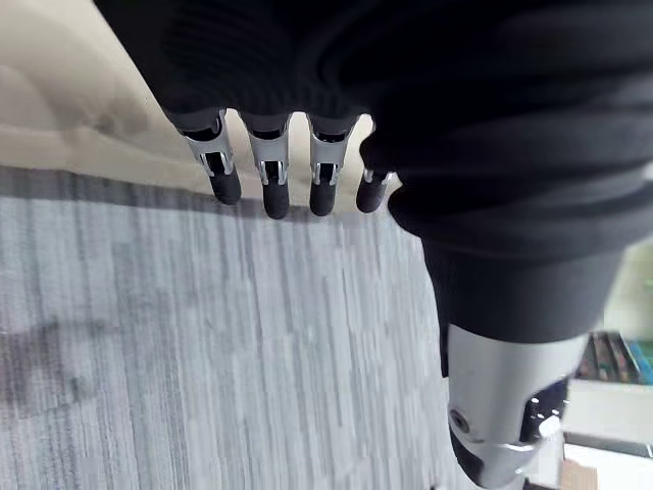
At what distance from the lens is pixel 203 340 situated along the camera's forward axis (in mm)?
670

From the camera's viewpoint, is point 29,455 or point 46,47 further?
point 29,455

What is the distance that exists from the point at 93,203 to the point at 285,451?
72.3 cm

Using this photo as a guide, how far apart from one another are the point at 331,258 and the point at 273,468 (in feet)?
1.91

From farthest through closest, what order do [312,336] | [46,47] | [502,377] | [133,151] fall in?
1. [312,336]
2. [133,151]
3. [46,47]
4. [502,377]

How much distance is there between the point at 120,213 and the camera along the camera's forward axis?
22.29 inches

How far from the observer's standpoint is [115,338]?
1.789 feet

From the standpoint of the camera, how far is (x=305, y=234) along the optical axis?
0.92 meters

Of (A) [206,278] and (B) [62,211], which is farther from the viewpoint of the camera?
(A) [206,278]

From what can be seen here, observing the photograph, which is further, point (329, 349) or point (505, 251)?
point (329, 349)

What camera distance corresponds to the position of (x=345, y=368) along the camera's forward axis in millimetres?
987

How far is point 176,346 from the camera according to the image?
62.4 centimetres

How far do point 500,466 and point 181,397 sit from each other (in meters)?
0.67

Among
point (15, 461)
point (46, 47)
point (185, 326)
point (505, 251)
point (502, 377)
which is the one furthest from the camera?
point (185, 326)

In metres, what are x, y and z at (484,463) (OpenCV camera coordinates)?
(0.052, 0.074, 0.109)

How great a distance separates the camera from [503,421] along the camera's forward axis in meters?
0.09

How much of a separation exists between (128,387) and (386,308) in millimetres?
836

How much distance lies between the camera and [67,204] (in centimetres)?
50.5

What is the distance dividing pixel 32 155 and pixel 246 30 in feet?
1.22

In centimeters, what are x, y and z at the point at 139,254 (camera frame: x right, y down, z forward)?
(-37.1, 0.1, 58.6)

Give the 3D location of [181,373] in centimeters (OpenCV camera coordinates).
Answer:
(-31.3, 24.0, 62.6)

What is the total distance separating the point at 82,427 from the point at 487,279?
0.68 m

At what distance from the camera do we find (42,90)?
219mm
